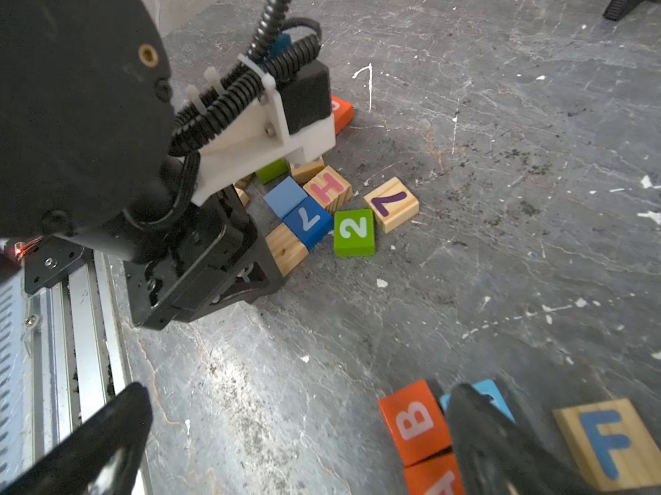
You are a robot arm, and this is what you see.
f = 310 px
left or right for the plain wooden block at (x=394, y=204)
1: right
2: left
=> 1: right
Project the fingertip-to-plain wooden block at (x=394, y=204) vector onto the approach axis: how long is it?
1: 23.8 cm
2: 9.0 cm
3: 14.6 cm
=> 3: 14.6 cm
